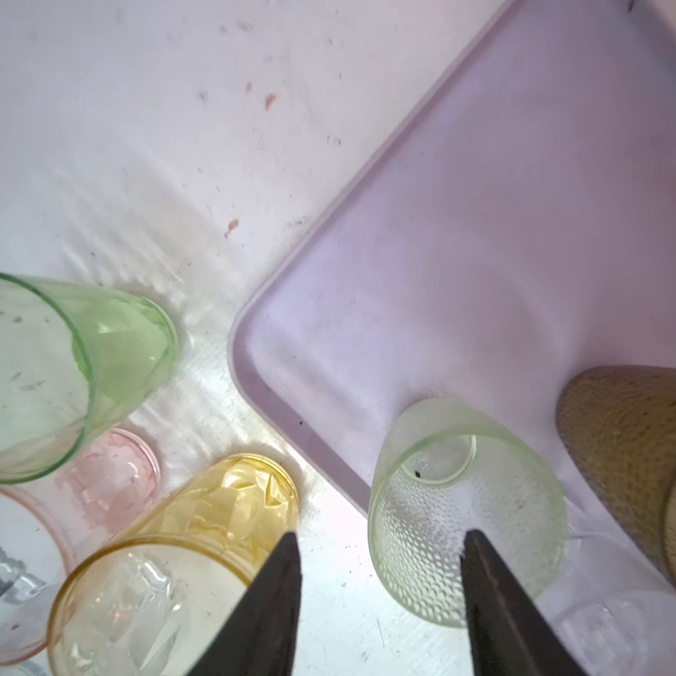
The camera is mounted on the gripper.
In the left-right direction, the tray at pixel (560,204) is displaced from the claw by 0.093 m to the right.
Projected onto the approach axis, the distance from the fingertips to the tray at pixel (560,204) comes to 0.145 m.
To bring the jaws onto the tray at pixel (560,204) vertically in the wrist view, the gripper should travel 0.058 m up.
